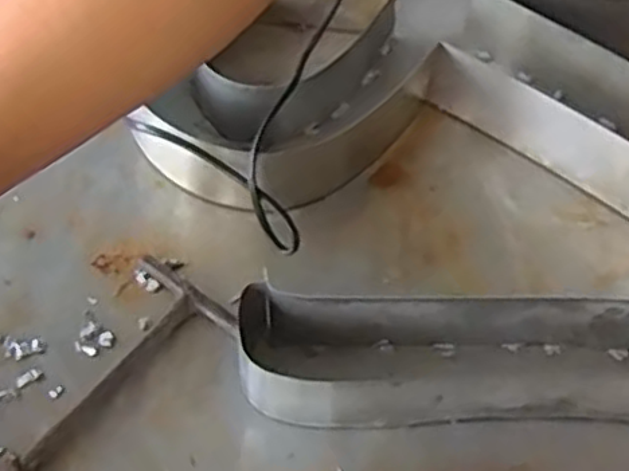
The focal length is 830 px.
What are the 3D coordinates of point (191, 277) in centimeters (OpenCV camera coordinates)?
(-7.5, 2.6, 49.9)

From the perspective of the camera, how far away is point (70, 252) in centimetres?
50.6

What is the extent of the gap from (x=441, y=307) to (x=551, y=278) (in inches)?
3.98

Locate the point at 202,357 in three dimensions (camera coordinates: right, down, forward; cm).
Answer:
(-6.4, 7.0, 46.5)

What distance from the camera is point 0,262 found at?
49.7 centimetres

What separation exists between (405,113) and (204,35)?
0.249 meters

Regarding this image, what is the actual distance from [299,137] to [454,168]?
0.344 ft

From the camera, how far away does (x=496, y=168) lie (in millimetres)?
565

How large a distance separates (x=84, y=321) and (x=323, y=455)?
0.159 m

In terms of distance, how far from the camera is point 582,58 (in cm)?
57.2

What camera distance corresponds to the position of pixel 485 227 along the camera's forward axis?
52.7 cm

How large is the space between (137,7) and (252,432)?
222 millimetres

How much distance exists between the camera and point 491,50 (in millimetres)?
615

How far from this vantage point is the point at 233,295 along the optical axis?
0.491 metres

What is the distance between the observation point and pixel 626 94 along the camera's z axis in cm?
56.3

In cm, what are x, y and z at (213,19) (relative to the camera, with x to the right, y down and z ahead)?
(-4.3, -8.9, 35.3)

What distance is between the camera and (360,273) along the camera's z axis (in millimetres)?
499
